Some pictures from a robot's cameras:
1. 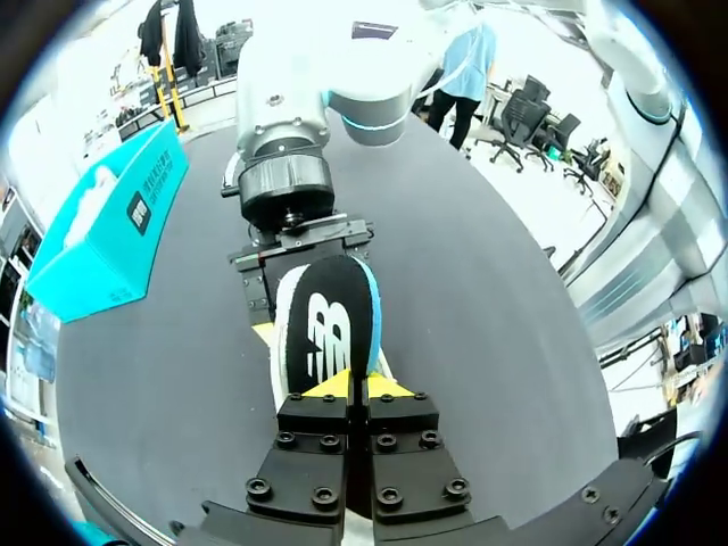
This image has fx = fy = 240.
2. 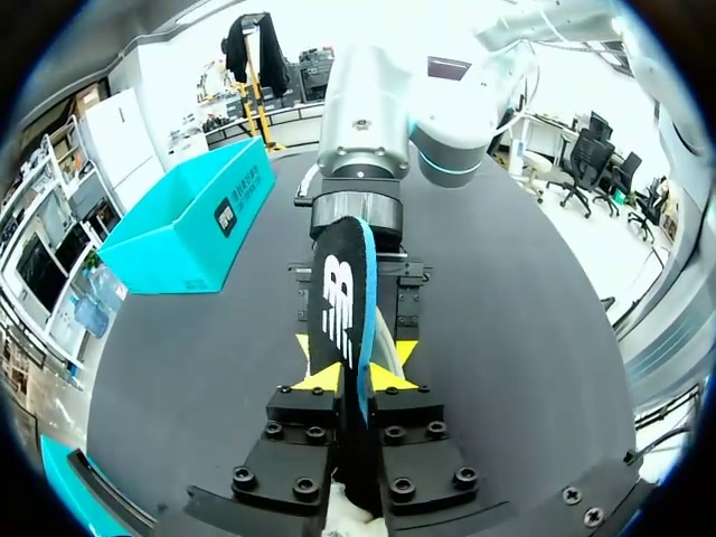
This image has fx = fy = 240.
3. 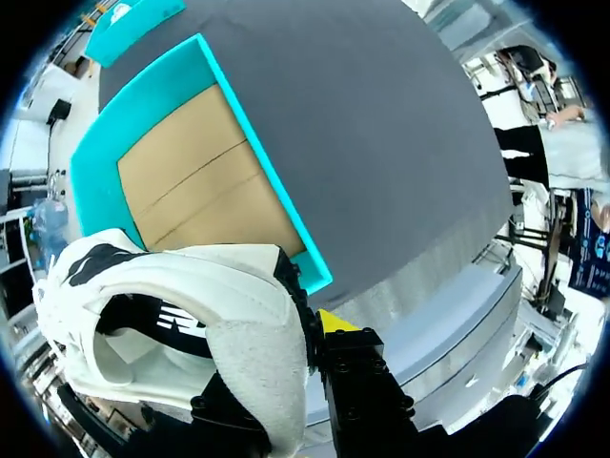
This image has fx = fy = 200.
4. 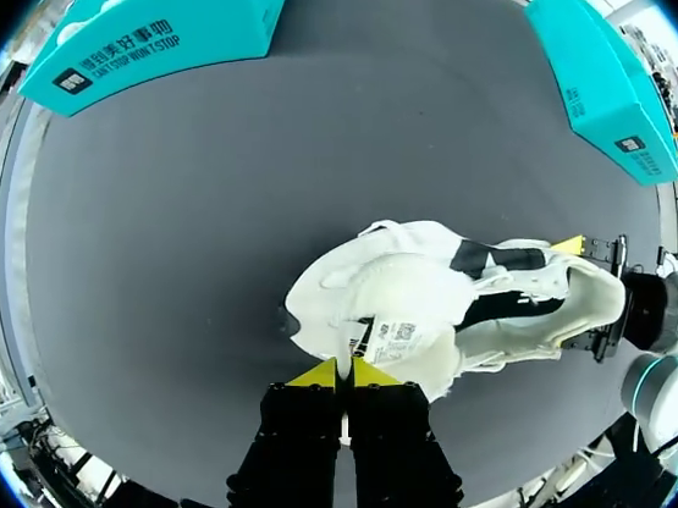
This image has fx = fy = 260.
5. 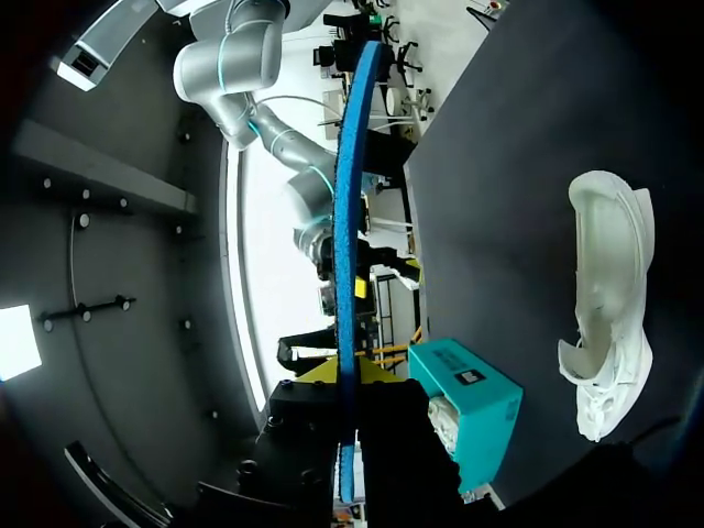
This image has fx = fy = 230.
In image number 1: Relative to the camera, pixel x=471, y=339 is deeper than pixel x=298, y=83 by 8.4 cm.
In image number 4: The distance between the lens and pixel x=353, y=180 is 21.4 cm.
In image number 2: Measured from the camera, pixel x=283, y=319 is 29.7 cm away.
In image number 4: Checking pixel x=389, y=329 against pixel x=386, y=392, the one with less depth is pixel x=386, y=392.
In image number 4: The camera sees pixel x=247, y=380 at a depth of 21.7 cm.
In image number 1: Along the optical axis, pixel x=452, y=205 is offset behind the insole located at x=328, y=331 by 25.9 cm.
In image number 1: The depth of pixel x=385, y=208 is 35.8 cm.
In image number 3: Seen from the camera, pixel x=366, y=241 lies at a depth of 34.7 cm.
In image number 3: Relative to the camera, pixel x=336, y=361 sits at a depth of 7.2 cm.
